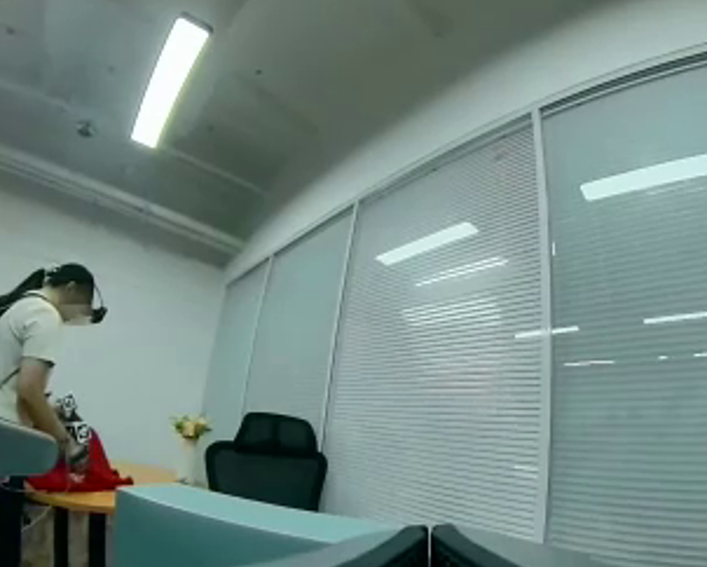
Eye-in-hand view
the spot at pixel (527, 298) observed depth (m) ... 1.01
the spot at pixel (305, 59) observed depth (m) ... 2.60
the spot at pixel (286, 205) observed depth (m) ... 3.01
